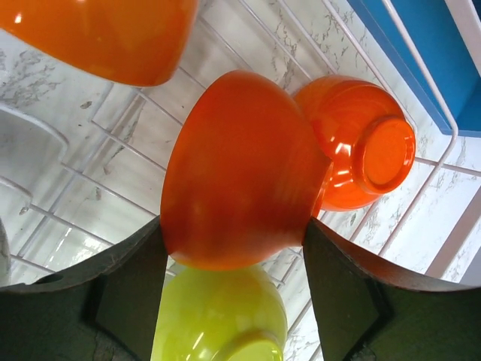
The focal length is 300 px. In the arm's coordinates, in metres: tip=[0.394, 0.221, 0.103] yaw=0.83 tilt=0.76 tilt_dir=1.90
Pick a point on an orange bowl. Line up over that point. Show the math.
Orange bowl: at (128, 41)
Spot straight below the gripper: (235, 222)
Gap right in the image ≈ -0.046 m
Gap up in the image ≈ 0.077 m
Image right, in the arm's axes = (cos(yaw), sin(yaw)) = (cos(0.83), sin(0.83)) = (0.675, 0.738)
Image up, in the arm's axes = (-sin(yaw), cos(yaw)) = (-0.738, 0.675)
Move = gap right × image right + gap up × image up = -0.046 × (0.675, 0.738) + 0.077 × (-0.738, 0.675) = (-0.088, 0.018) m
Goal = tip + move = (0.394, 0.221) + (-0.088, 0.018) = (0.306, 0.239) m
Length of the move = √((-0.088)² + 0.018²) = 0.090 m
Already lined up (within 0.02 m)? 0.090 ≥ 0.02, so no
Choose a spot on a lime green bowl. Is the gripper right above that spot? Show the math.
Lime green bowl: at (219, 316)
Spot straight below the gripper: (235, 222)
Gap right in the image ≈ -0.001 m
Gap up in the image ≈ -0.070 m
Image right, in the arm's axes = (cos(yaw), sin(yaw)) = (cos(0.83), sin(0.83)) = (0.675, 0.738)
Image up, in the arm's axes = (-sin(yaw), cos(yaw)) = (-0.738, 0.675)
Move = gap right × image right + gap up × image up = -0.001 × (0.675, 0.738) + (-0.070) × (-0.738, 0.675) = (0.051, -0.048) m
Goal = tip + move = (0.394, 0.221) + (0.051, -0.048) = (0.445, 0.173) m
Length of the move = √(0.051² + (-0.048)²) = 0.070 m
Lined up (within 0.02 m)? 0.070 ≥ 0.02, so no
